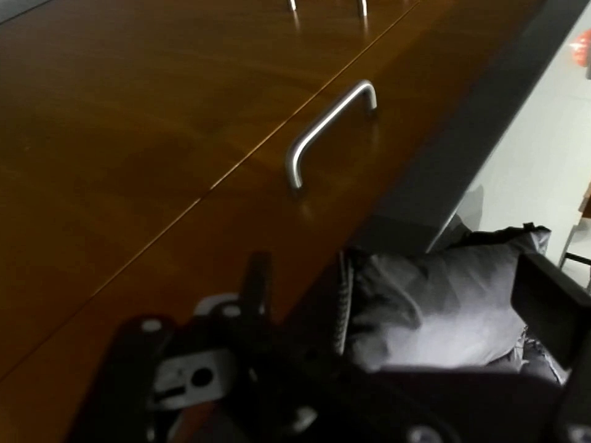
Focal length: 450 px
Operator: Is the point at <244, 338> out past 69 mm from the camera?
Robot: Yep
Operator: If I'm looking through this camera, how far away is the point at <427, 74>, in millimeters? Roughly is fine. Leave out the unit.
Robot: 364
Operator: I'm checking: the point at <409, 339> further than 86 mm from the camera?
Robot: Yep
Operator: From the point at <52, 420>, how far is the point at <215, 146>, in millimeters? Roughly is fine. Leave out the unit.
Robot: 210
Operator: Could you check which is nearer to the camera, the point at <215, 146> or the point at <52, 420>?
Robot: point at <52, 420>
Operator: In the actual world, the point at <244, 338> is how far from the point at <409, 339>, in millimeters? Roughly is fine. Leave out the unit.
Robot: 83
